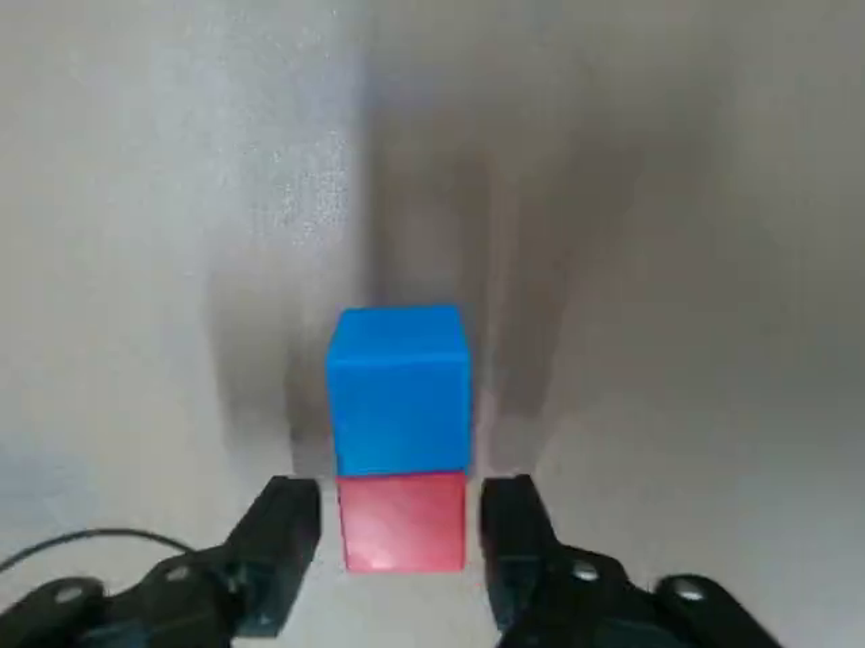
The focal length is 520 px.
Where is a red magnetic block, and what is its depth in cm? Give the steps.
Position in the image: (402, 520)
Endpoints: (341, 525), (465, 521)
Apparent span = √((465 - 341)² + (525 - 521)²) = 124 px
True span ≈ 3.2 cm
Depth = focal length × true span / apparent span = 520 × 3.2 / 124 = 13.4 cm
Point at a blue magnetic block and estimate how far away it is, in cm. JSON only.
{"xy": [399, 389], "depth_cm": 12.3}
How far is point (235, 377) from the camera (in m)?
0.161
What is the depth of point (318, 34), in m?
0.128
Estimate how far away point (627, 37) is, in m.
0.131
